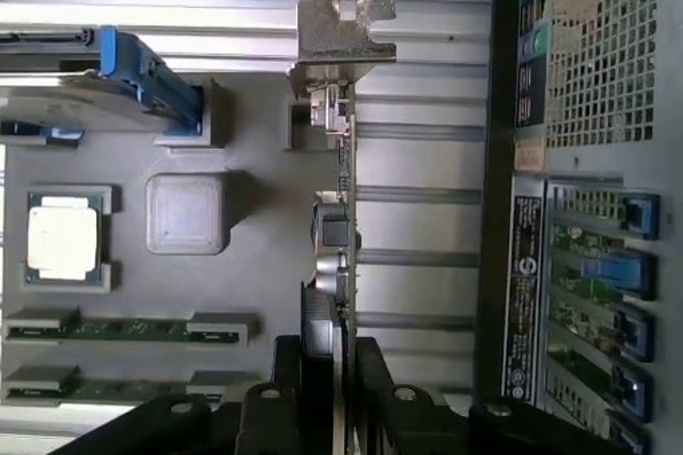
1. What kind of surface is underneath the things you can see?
A ridged, silvery metal surface
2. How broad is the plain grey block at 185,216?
2.7cm
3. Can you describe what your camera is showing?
Black gripper fingers hold a thin circuit card edge-on over a ridged metal surface, with a grey panel of computer parts on the left and a metal chassis with blue latches on the right.
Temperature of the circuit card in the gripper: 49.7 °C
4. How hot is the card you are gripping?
49.7 °C
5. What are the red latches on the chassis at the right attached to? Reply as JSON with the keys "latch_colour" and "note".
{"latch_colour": "blue", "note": "The latches are blue, not red; they are on the front of the slots in the metal chassis."}
